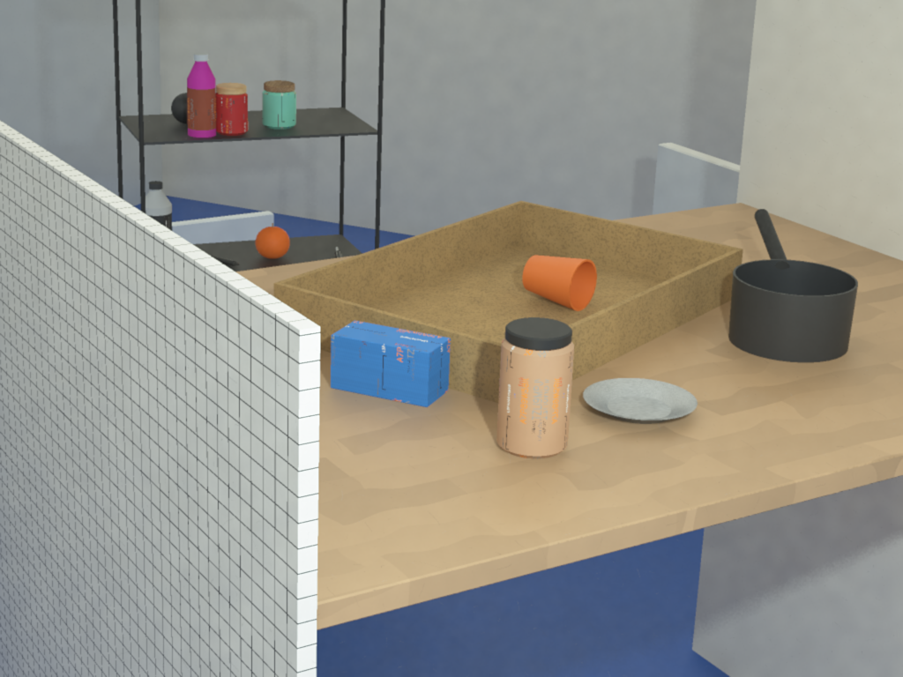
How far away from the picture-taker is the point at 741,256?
2.47m

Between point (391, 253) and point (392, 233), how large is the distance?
3752 mm

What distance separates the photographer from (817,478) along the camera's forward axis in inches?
73.88

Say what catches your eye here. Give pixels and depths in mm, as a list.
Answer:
- pot (790, 316): 2206 mm
- plate (639, 399): 2065 mm

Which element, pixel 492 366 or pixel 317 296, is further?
pixel 317 296

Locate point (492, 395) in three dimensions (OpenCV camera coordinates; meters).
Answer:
(0.051, 0.071, 2.050)

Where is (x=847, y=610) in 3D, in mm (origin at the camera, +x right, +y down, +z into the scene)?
(707, 485, 2943)

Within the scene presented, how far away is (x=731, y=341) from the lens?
2292 mm

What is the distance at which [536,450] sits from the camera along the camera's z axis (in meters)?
1.88

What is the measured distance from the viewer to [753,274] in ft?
7.69

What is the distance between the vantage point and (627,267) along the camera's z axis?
8.490 feet

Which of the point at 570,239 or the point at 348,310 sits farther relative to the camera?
the point at 570,239

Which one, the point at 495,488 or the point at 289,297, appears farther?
the point at 289,297

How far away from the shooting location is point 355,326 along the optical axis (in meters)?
2.08

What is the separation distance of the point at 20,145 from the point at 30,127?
3.81m

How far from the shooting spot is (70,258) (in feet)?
6.38

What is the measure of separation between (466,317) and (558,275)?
14.8 cm

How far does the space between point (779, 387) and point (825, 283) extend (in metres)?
0.27
